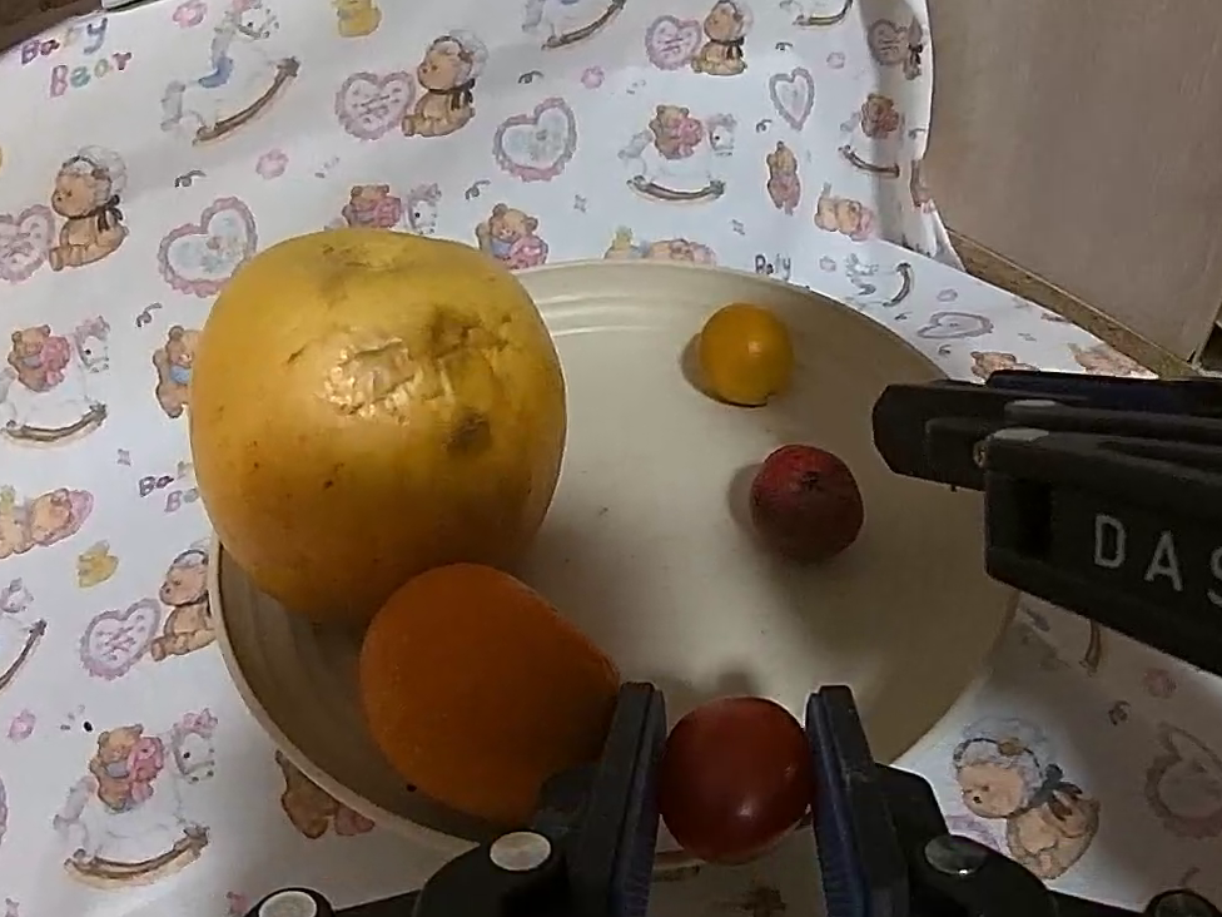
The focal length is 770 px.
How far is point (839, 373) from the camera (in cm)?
22.5
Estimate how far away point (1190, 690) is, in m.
0.176
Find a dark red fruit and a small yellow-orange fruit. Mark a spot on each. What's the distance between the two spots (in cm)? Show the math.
Dark red fruit: at (806, 502), depth: about 17.4 cm
Small yellow-orange fruit: at (746, 352), depth: about 21.6 cm
Difference in the image plane: about 4.5 cm
Depth difference = 21.6 - 17.4 = 4.2 cm
Distance = sqrt(difference in the image plane^2 + depth difference^2) = sqrt(4.5^2 + 4.2^2) = 6.2 cm
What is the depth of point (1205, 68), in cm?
22.8
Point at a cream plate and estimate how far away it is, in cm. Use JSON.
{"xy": [919, 675], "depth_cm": 15.3}
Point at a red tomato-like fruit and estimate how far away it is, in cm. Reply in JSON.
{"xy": [734, 794], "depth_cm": 10.2}
